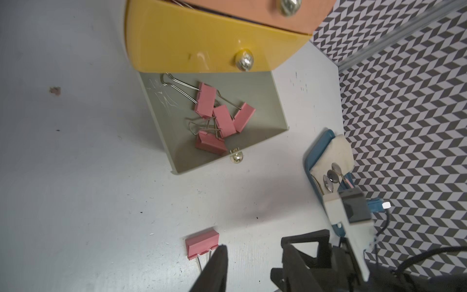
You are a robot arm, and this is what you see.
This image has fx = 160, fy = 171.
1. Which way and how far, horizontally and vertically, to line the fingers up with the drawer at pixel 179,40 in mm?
Left by 59 millimeters; up by 109 millimeters
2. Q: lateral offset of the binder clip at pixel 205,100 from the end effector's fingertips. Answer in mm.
Left by 70 millimeters
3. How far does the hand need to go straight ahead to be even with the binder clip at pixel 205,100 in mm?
Roughly 228 millimeters
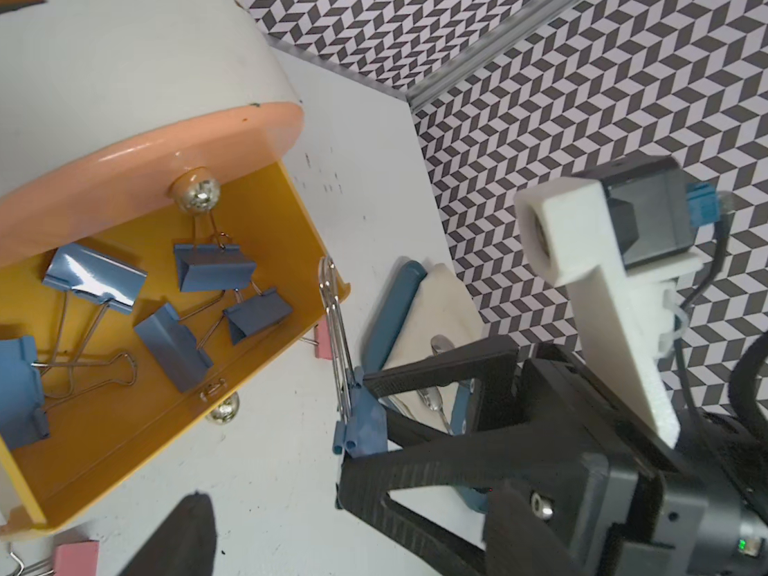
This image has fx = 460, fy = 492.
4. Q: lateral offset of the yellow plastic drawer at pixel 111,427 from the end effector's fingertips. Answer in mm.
Left by 128 millimeters
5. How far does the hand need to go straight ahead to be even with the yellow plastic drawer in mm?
Roughly 134 millimeters
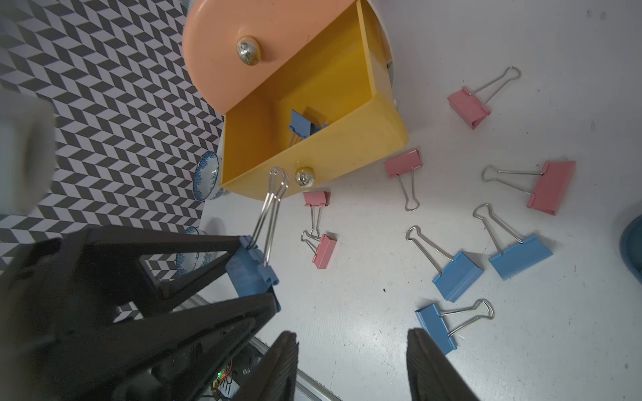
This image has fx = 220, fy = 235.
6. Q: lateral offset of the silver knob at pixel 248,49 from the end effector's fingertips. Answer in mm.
Left by 90 millimeters
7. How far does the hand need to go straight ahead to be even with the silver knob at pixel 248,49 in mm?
Roughly 199 millimeters
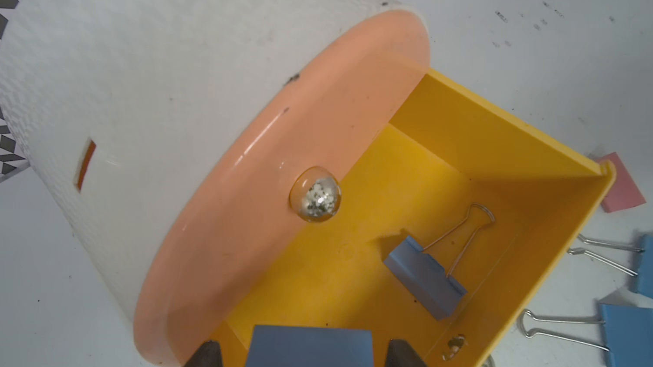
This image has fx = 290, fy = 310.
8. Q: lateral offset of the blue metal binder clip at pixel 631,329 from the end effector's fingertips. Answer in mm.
Right by 291 millimeters
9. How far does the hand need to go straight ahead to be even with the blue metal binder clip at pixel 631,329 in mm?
Roughly 106 millimeters
